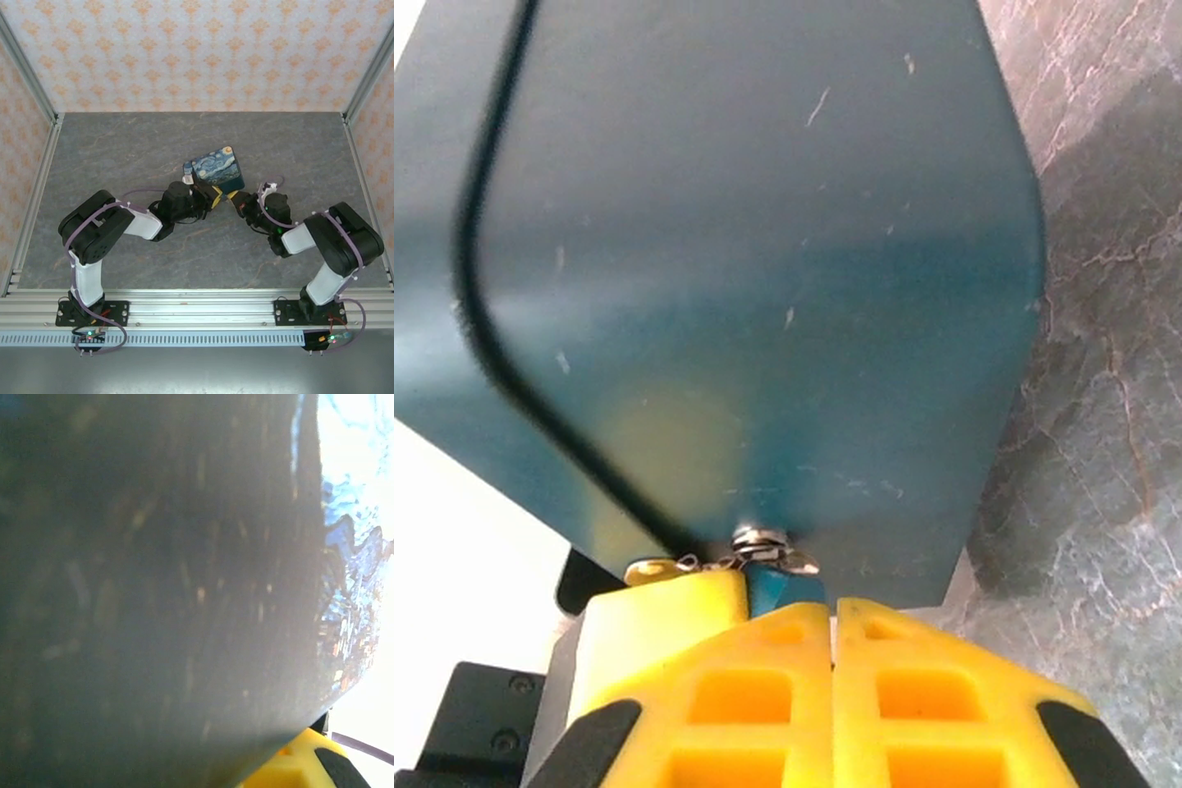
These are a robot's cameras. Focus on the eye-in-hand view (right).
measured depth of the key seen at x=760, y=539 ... 118 millimetres
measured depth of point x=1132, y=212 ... 136 millimetres
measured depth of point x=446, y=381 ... 68 millimetres
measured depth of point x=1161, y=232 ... 128 millimetres
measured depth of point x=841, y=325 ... 67 millimetres
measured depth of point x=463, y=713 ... 160 millimetres
